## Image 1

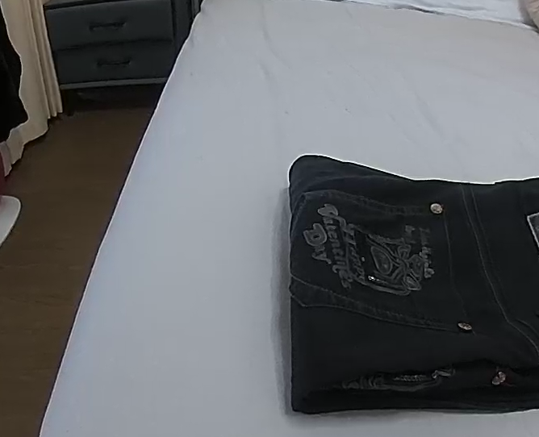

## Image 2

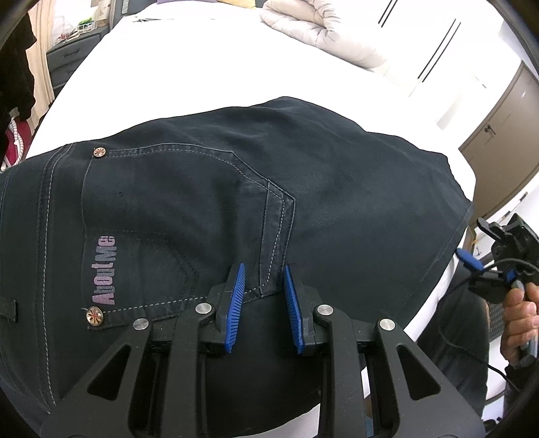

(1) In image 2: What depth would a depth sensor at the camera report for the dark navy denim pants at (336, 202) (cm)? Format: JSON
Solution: {"result_cm": 18}
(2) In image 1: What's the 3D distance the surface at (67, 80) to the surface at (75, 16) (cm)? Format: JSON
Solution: {"result_cm": 26}
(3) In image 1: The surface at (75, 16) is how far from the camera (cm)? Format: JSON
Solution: {"result_cm": 156}
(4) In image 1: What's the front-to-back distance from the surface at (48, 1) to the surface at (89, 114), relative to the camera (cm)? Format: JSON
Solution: {"result_cm": 35}
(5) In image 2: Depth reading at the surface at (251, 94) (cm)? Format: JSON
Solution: {"result_cm": 28}
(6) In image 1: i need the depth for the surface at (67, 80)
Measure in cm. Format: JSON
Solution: {"result_cm": 171}
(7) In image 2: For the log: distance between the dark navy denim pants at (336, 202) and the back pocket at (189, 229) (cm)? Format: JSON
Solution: {"result_cm": 13}
